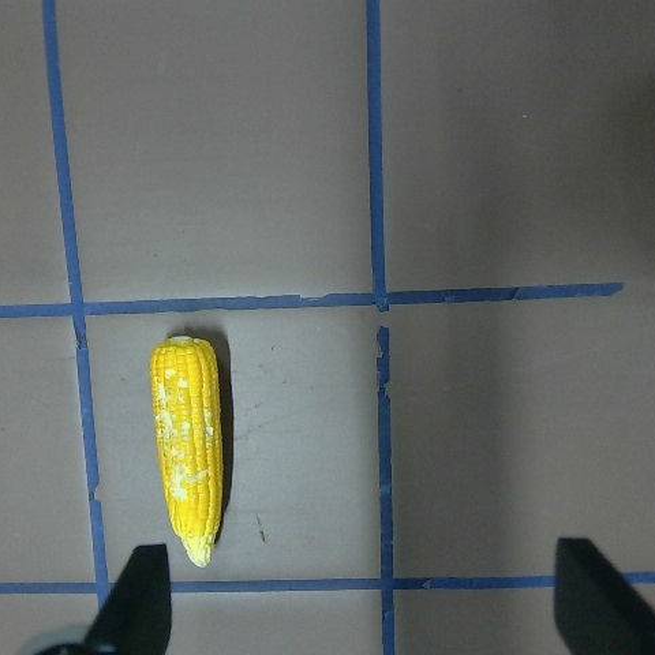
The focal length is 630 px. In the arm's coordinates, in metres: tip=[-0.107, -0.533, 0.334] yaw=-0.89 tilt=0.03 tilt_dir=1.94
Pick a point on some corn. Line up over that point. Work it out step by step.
Corn: pixel (184, 362)
Going straight down, the gripper lands at: (340, 359)
Gap right in the picture ≈ -0.111 m
Gap up in the picture ≈ 0.006 m
Picture right, in the arm's axes = (cos(yaw), sin(yaw)) = (cos(-0.89), sin(-0.89)) = (0.629, -0.777)
Picture up, in the arm's axes = (-sin(yaw), cos(yaw)) = (0.777, 0.629)
Move = gap right * picture right + gap up * picture up = -0.111 * (0.629, -0.777) + 0.006 * (0.777, 0.629) = (-0.065, 0.090) m
New position = tip + move = (-0.107, -0.533) + (-0.065, 0.090) = (-0.172, -0.443) m
Length of the move = sqrt((-0.065)^2 + 0.090^2) = 0.111 m
Lined up before moving (within 0.02 m)? 0.111 >= 0.02, so no
